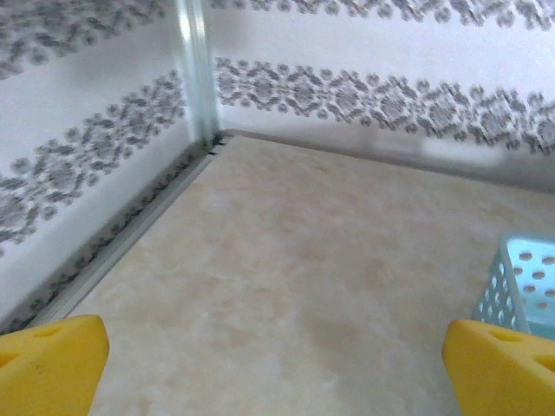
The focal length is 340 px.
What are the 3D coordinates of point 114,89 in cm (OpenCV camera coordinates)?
(-17.5, -13.5, 37.7)

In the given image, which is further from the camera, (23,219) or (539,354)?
(23,219)

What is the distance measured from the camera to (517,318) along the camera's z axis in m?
0.201

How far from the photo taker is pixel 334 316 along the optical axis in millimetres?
290

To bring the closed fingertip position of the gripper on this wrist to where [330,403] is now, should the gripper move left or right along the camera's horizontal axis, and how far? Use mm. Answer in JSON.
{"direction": "right", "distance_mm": 41}

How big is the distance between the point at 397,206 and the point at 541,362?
340 millimetres

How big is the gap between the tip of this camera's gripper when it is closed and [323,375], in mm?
186

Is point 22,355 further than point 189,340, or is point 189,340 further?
point 189,340

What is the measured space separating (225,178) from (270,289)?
0.183 metres

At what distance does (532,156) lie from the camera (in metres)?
0.411

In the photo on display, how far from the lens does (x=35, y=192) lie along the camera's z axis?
12.53 inches

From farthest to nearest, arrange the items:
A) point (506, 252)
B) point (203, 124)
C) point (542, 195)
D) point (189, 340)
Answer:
point (203, 124), point (542, 195), point (189, 340), point (506, 252)

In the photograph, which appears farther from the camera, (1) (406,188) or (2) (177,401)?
(1) (406,188)

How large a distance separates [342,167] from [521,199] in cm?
21.4

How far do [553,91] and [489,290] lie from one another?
0.869ft

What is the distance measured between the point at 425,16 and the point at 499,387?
0.401 m

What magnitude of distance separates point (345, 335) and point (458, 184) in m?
0.264

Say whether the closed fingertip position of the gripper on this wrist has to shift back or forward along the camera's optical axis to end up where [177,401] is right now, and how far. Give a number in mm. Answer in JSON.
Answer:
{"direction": "forward", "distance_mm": 148}

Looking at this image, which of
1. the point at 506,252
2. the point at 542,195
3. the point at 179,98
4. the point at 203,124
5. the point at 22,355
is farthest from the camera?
the point at 203,124

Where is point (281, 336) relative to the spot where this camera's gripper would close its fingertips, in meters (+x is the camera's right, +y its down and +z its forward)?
(0.007, 0.068, 0.184)

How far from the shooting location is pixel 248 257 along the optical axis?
0.342m

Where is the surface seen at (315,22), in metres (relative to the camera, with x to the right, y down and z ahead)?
(0.052, -0.227, 0.409)

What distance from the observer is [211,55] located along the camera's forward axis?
481mm

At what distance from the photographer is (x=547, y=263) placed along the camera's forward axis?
24.4cm

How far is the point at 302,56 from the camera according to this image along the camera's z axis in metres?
0.439

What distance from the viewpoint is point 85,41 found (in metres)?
0.329

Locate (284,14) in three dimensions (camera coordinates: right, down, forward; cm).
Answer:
(1.5, -24.1, 41.5)
